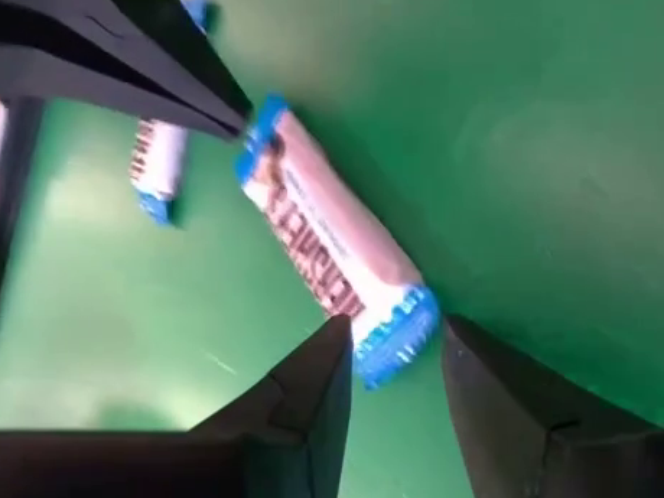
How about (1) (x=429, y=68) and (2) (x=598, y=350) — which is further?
(1) (x=429, y=68)

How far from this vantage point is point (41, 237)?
318mm

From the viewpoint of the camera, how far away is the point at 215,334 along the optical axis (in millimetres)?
179

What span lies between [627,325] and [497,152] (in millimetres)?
46

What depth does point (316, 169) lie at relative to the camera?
135 mm

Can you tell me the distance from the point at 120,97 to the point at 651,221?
0.134 metres

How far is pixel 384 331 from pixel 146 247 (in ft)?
0.478

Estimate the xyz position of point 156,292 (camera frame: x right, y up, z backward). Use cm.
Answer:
(-7.7, -1.9, -21.2)

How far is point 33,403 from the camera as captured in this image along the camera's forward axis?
315 mm

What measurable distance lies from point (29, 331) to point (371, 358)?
30.1 centimetres

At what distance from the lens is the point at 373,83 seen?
0.133m

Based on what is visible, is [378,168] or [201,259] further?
[201,259]

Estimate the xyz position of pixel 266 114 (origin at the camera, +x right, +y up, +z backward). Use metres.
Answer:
(-0.020, 0.042, -0.147)

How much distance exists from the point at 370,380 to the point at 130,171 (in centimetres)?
17.4

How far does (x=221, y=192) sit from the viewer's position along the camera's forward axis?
181 mm

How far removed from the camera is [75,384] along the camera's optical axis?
26.9 cm

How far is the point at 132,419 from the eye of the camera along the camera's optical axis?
0.222 meters

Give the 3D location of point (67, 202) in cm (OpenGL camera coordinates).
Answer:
(-15.8, 2.8, -28.9)

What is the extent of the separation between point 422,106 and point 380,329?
59 mm

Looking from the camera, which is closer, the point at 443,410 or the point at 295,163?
the point at 443,410

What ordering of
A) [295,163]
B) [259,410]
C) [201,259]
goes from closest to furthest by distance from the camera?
1. [259,410]
2. [295,163]
3. [201,259]

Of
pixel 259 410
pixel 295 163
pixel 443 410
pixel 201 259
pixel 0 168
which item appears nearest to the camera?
pixel 259 410

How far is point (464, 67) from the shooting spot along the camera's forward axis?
4.49 inches
